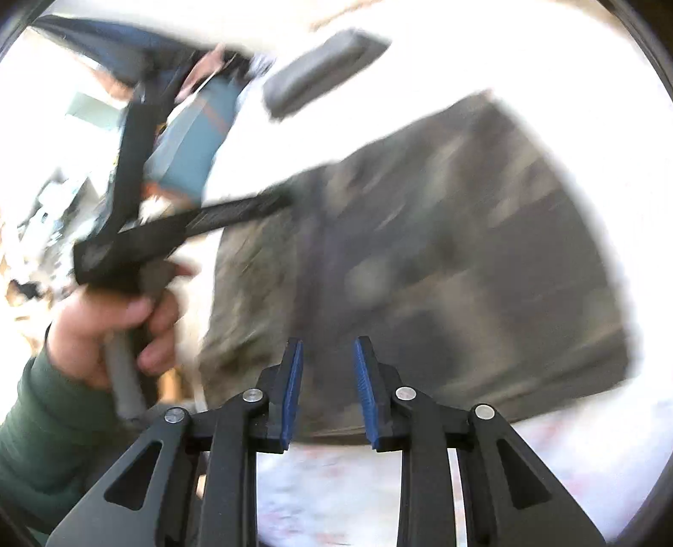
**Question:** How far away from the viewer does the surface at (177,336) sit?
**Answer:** I'd estimate 0.139 m.

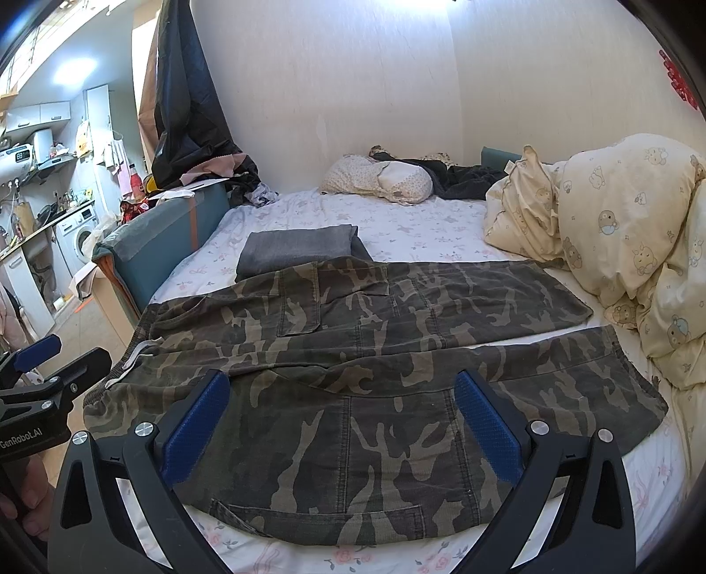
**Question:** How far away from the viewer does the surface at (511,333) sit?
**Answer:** I'd estimate 0.389 m.

